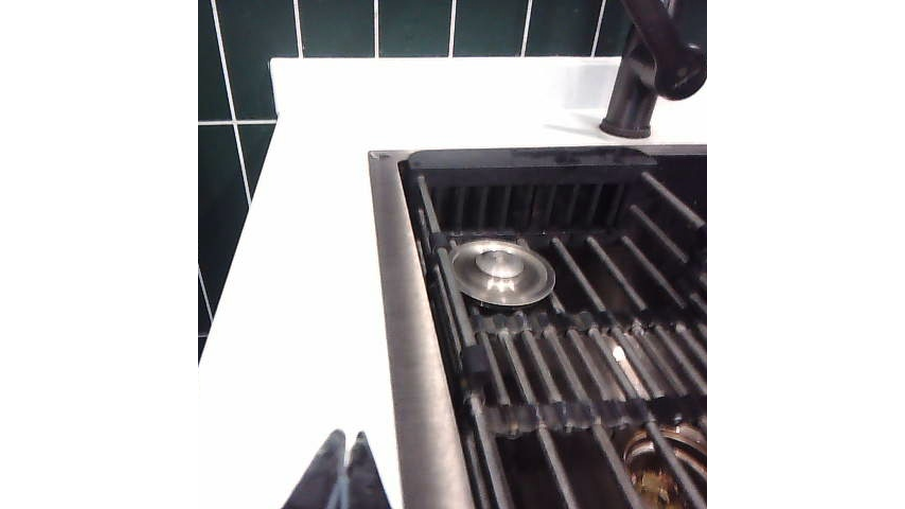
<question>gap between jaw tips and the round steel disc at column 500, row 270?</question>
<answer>28.8 cm</answer>
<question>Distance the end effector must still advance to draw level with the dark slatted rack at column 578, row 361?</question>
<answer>18.8 cm</answer>
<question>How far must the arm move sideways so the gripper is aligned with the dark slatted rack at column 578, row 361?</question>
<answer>Right by 13.0 cm</answer>
